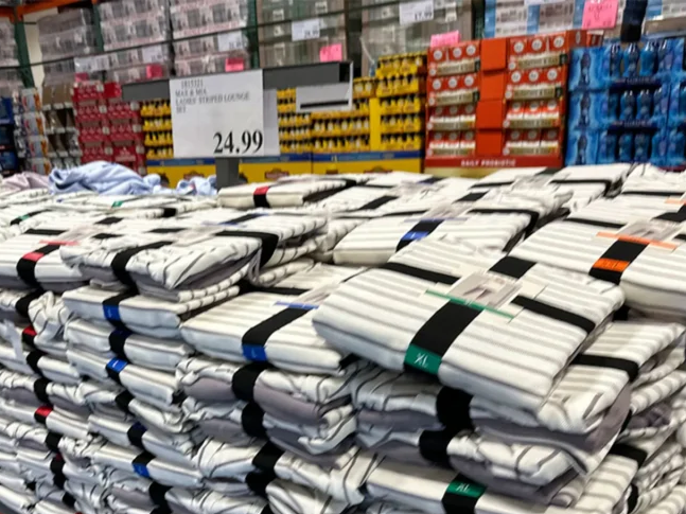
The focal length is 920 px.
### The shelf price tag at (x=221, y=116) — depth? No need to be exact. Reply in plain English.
Its depth is about 2.1 m.

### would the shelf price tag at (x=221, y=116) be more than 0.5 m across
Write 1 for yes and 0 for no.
0

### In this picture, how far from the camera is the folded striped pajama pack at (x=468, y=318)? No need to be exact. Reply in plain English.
1.2 m, roughly.

